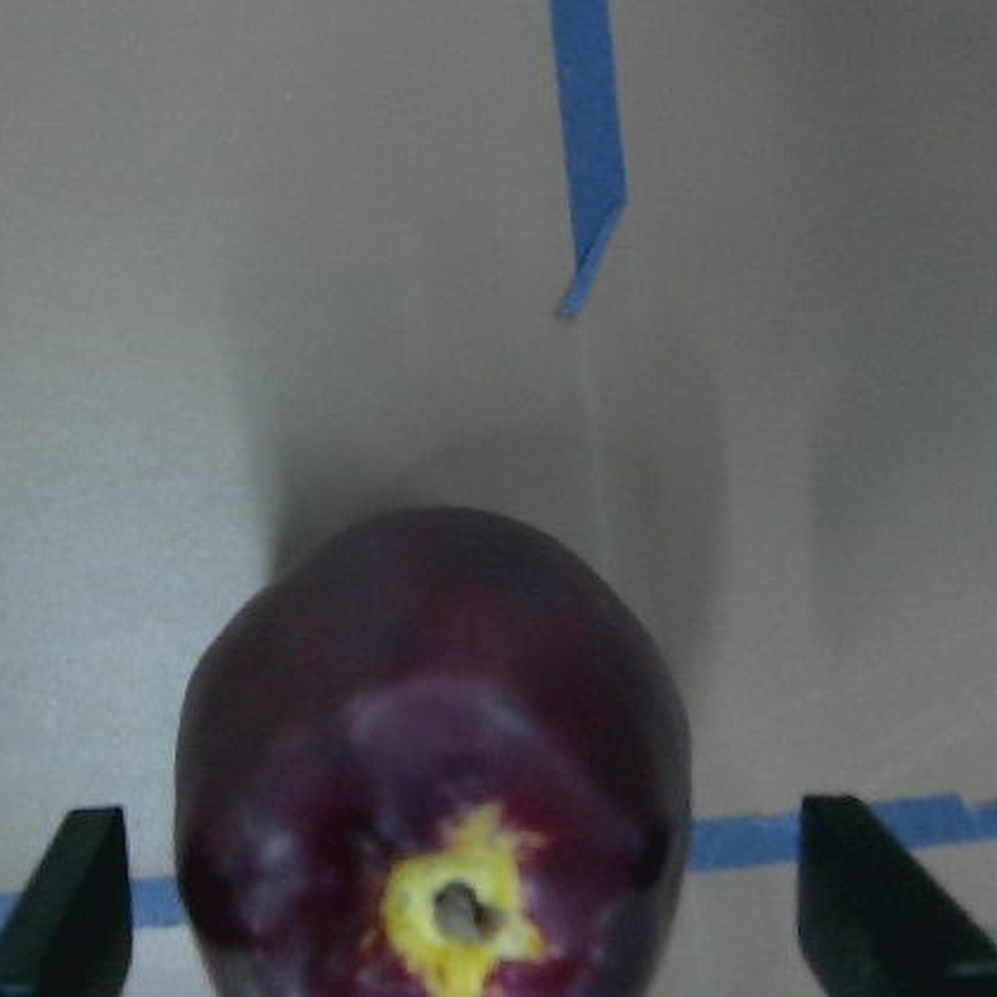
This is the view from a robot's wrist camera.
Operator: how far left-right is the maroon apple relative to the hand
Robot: Around 0.005 metres to the left.
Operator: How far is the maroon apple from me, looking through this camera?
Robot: Around 0.130 metres.
